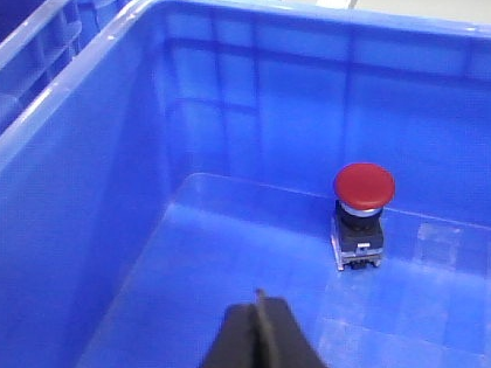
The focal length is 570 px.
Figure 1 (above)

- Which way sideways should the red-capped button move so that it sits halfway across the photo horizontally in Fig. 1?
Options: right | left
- left
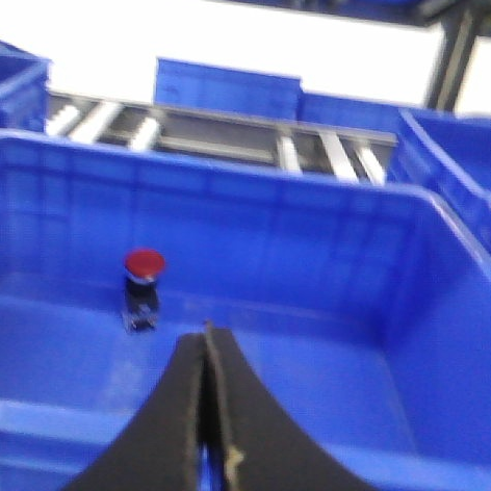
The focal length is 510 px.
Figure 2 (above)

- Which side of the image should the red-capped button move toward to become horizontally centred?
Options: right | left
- right
